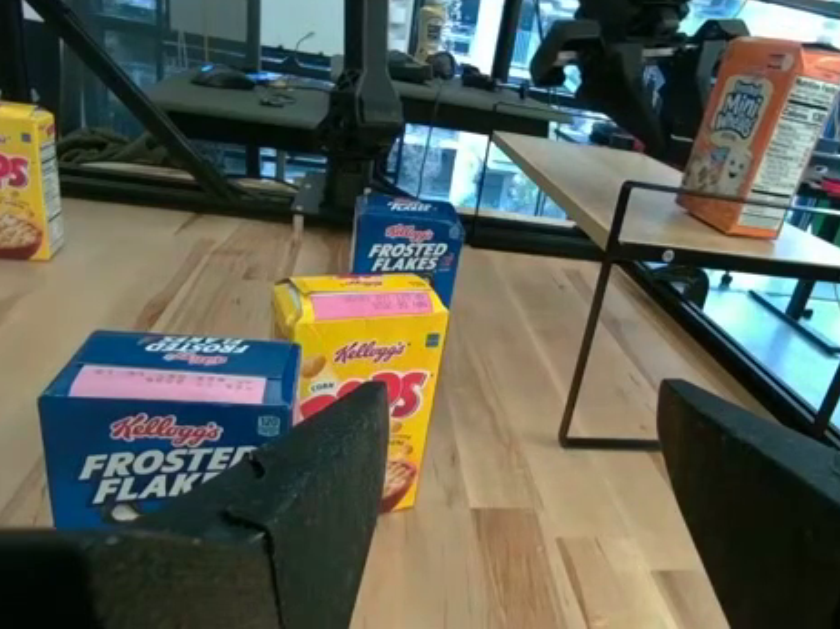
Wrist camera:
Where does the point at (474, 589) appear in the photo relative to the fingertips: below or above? below
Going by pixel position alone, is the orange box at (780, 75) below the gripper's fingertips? no
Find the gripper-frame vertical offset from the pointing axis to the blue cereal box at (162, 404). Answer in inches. 1.4 inches down
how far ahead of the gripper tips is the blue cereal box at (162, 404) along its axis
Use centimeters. about 6.0 centimeters
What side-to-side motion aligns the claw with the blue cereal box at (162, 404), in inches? 4.2 inches left
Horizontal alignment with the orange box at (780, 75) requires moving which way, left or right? right
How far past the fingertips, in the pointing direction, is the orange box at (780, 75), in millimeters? about 293 millimeters
